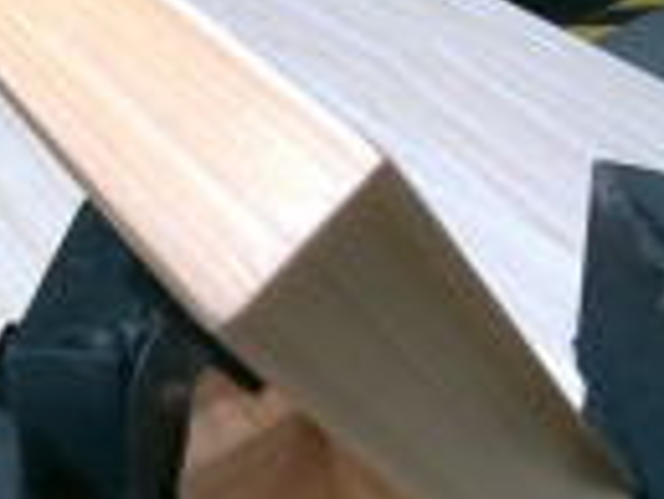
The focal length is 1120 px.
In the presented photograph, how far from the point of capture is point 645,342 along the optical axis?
9.1 centimetres

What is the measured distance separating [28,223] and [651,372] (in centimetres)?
44.0

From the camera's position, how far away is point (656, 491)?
0.090m

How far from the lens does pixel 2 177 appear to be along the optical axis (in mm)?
526

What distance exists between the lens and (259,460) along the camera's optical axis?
12.69 inches

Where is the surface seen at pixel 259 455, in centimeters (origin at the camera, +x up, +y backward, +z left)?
(-5.8, -32.1, 2.1)

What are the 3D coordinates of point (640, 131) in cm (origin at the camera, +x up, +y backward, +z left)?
(5.4, -50.8, -13.9)

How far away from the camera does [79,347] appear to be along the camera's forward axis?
73 millimetres

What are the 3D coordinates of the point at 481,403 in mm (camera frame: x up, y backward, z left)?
(-11, -78, -10)

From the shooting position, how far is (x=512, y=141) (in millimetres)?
511

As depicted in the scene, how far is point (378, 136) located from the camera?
0.522 m

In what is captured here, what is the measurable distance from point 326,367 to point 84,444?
1.8 centimetres

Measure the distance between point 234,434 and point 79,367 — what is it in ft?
0.812

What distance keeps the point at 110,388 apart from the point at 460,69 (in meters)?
0.500

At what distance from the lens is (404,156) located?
0.509 meters

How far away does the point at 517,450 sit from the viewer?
84 mm
